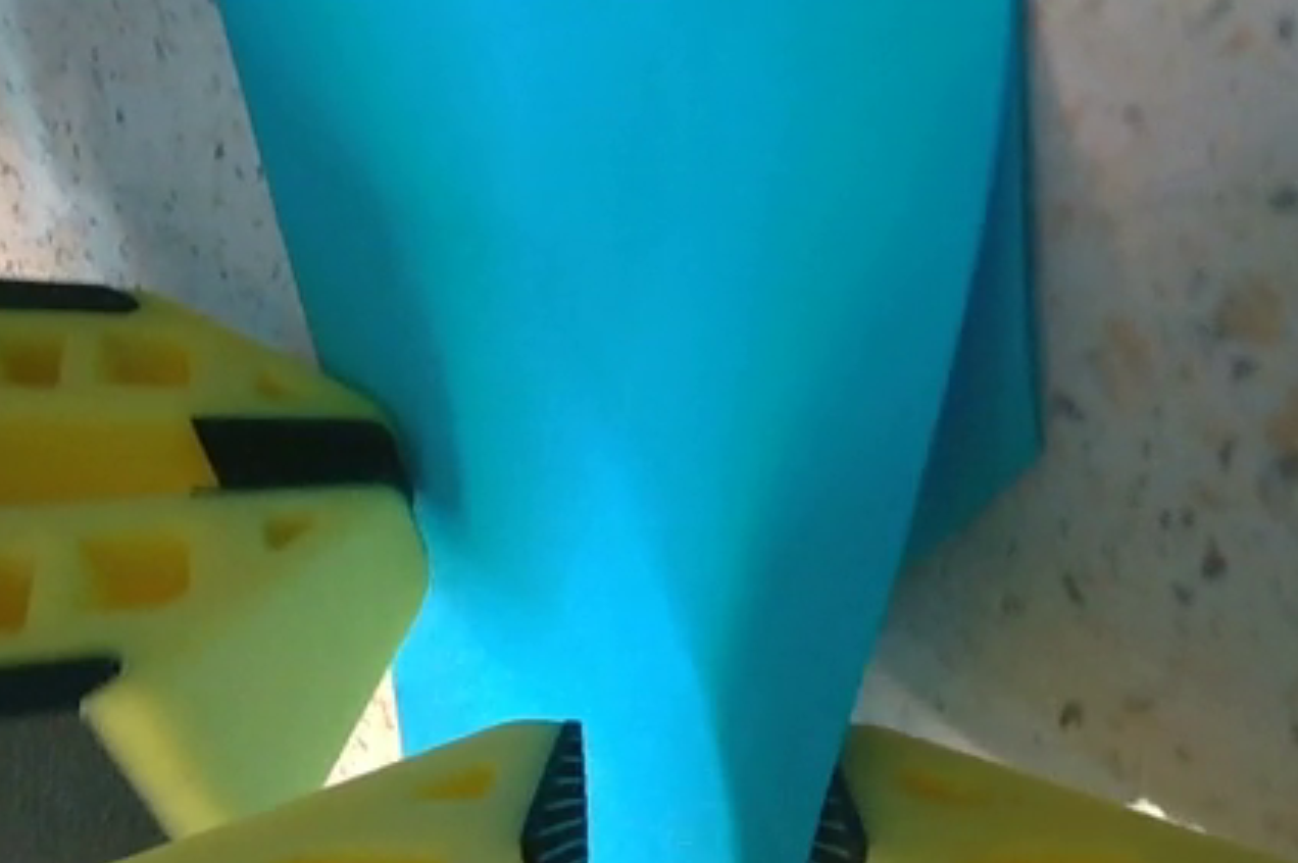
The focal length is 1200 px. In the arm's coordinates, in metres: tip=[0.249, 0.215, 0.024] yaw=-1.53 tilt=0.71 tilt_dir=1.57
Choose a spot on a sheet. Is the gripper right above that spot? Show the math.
Sheet: at (604, 44)
Where the gripper would land: (801, 679)
Error right in the picture ~ -0.021 m
Error up in the picture ~ 0.051 m
Picture right, in the arm's axes = (cos(yaw), sin(yaw)) = (cos(-1.53), sin(-1.53)) = (0.041, -0.999)
Picture up, in the arm's axes = (-sin(yaw), cos(yaw)) = (0.999, 0.041)
Move = error right * picture right + error up * picture up = -0.021 * (0.041, -0.999) + 0.051 * (0.999, 0.041) = (0.050, 0.023) m
New position = tip + move = (0.249, 0.215) + (0.050, 0.023) = (0.299, 0.238) m
Length of the move = sqrt(0.050**2 + 0.023**2) = 0.055 m
Lined up (within 0.02 m)? 0.055 >= 0.02, so no
